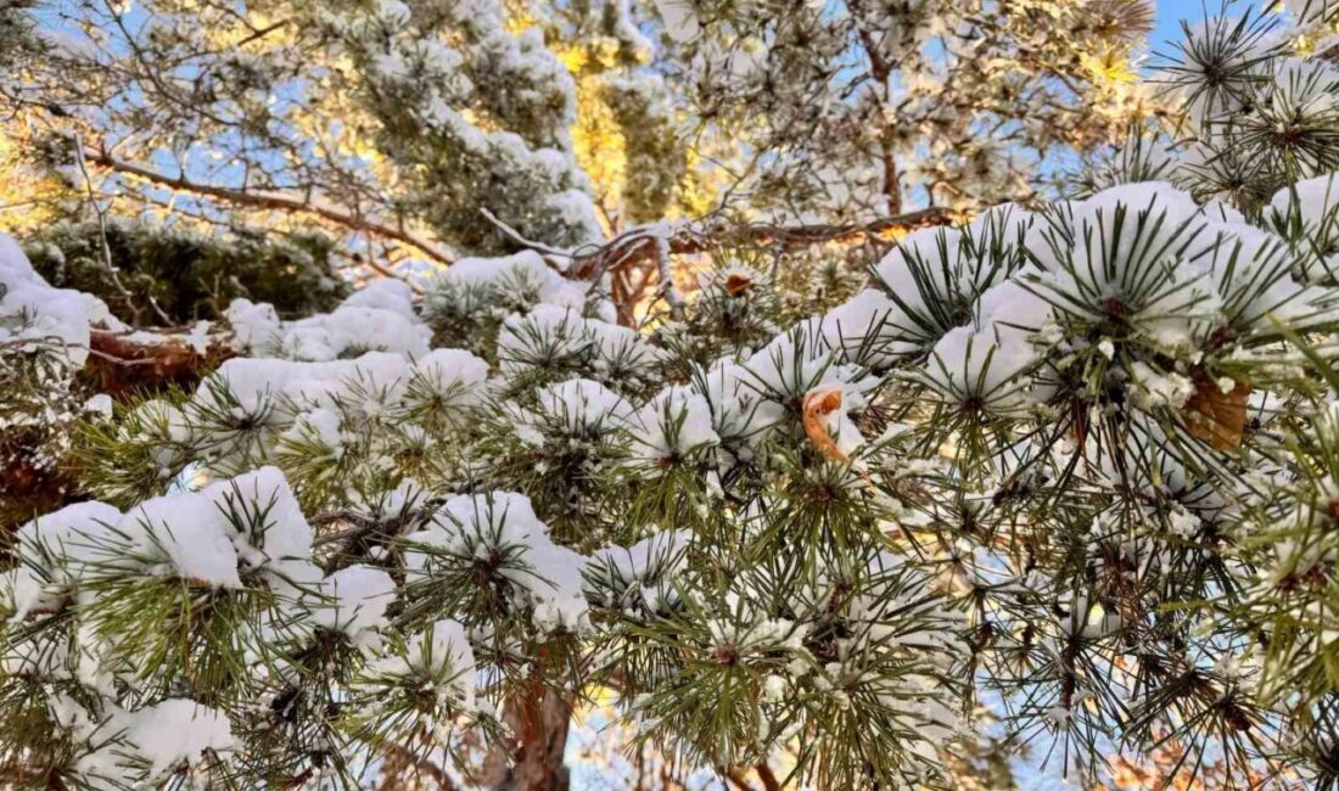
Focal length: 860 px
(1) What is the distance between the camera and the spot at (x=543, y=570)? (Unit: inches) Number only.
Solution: 23.0
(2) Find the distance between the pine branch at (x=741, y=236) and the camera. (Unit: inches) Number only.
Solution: 44.1
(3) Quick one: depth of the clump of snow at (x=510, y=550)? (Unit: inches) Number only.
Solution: 22.8
